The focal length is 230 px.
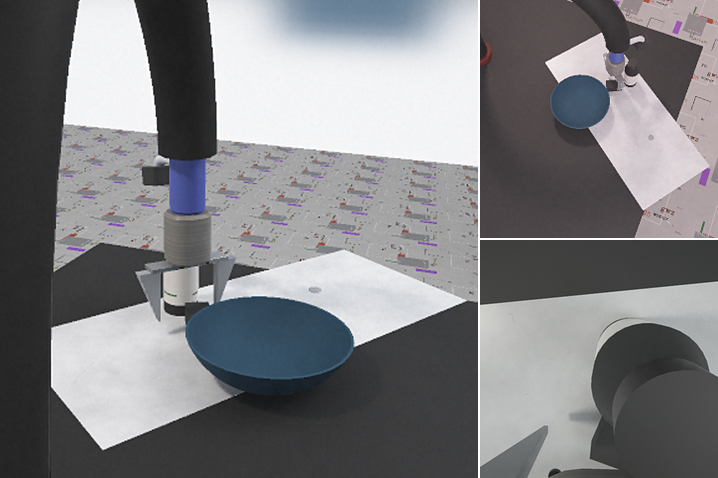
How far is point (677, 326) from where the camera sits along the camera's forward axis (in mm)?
159

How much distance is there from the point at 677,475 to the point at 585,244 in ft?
0.47

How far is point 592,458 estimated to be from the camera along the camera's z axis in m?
0.16

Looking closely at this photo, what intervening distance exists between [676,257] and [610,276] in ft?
0.15

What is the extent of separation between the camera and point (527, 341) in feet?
0.54

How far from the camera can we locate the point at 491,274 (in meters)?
0.15

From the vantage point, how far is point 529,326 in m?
0.16

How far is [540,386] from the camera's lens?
6.71 inches

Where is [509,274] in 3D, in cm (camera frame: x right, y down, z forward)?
(-6.1, -5.8, 15.4)

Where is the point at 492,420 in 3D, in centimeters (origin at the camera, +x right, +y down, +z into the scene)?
(-8.3, 4.8, 17.7)

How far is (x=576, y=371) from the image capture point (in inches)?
6.59

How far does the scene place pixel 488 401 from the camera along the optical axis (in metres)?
0.17

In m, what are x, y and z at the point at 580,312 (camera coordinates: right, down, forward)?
(-0.013, -0.033, 0.158)

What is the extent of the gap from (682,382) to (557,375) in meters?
0.13

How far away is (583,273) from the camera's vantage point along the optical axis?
0.15 meters
